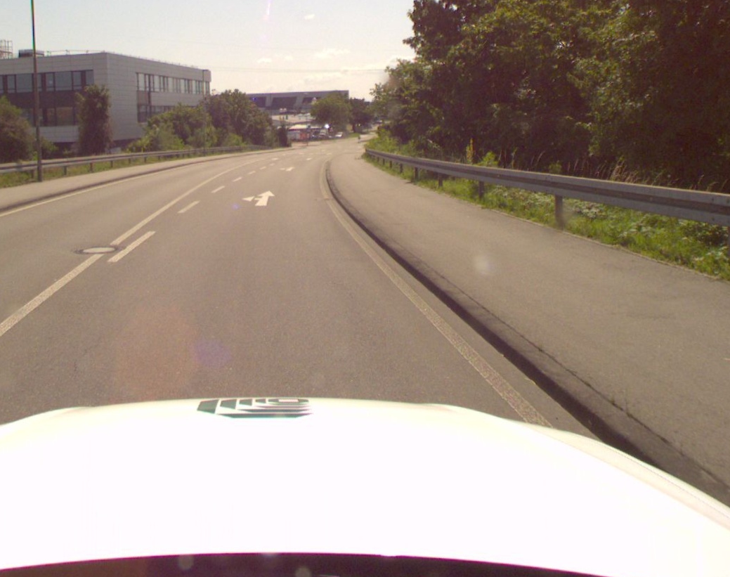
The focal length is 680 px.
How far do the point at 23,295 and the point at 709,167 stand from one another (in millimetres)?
10827

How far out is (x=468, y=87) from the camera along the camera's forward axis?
1080 inches

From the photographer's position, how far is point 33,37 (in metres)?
21.9

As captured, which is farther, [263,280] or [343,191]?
[343,191]

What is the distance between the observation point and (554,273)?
731cm

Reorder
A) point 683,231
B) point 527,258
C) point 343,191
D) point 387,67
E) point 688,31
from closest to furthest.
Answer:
point 527,258
point 683,231
point 688,31
point 343,191
point 387,67

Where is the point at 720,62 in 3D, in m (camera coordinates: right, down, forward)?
(5.70, -3.69, 11.80)

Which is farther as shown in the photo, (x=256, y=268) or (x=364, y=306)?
(x=256, y=268)

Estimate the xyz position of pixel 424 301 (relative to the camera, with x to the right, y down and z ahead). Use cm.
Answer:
(50, 9, 678)

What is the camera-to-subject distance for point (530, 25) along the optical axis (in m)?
19.0

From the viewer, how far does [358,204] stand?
14921 mm

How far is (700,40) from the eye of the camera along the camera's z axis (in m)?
12.8

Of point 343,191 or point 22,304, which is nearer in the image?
point 22,304

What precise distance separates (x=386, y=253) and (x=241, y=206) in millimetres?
6807

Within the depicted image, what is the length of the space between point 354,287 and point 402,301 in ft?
2.21

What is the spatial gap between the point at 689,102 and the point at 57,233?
10.6 meters

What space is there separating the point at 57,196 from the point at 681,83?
15.1 m

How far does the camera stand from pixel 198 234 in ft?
36.0

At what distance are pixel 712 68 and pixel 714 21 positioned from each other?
0.84 meters

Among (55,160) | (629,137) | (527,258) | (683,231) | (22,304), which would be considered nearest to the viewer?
(22,304)

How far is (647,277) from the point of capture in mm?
7098

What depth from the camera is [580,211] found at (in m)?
11.2

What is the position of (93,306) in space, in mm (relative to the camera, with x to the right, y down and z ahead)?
(-2537, 197, 6193)
